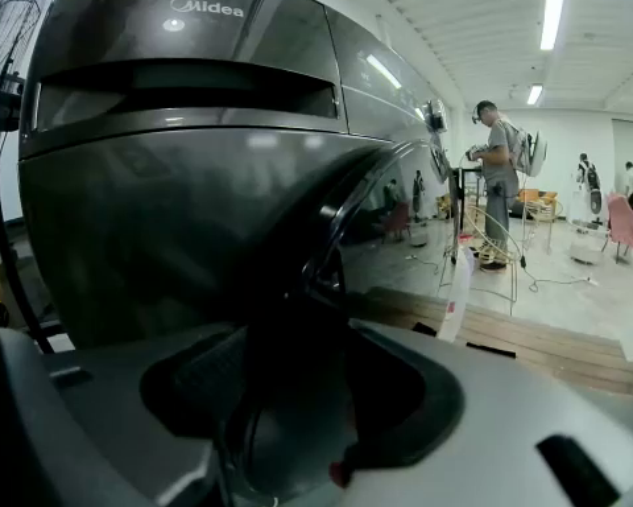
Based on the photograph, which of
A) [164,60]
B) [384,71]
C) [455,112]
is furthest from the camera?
[455,112]

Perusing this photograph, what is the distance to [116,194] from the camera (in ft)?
0.21

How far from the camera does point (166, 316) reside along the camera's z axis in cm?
9.4

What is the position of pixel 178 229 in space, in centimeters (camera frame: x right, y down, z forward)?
(-6.9, -1.1, 8.7)

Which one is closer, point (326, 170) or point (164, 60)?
point (164, 60)

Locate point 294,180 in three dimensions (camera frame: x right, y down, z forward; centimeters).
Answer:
(-1.4, -4.8, 12.3)

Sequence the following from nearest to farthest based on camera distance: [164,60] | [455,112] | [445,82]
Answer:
[164,60] < [445,82] < [455,112]

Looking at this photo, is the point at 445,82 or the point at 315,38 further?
the point at 445,82

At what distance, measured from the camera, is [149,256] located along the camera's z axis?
0.09 meters

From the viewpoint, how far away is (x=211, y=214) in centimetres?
9.5

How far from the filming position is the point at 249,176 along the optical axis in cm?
10.4

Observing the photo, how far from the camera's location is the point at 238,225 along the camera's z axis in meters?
0.10

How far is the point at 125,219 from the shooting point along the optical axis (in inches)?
2.72

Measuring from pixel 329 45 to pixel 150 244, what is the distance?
195 mm

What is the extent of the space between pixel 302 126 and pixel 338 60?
7.6 centimetres

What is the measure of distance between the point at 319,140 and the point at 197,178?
0.303 feet

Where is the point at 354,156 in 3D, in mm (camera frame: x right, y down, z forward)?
(32, -78, 150)

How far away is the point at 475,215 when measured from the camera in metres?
3.11

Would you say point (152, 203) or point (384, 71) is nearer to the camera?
point (152, 203)

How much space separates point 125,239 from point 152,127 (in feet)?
0.18

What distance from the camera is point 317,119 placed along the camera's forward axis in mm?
129

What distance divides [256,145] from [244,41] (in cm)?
7.0

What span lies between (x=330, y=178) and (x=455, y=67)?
4614 millimetres
